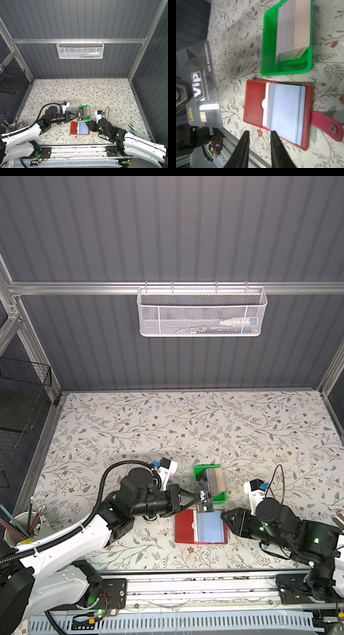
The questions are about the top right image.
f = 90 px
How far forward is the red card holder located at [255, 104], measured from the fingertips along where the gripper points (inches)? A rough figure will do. About 5 in
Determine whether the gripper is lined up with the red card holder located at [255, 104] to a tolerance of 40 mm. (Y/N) N
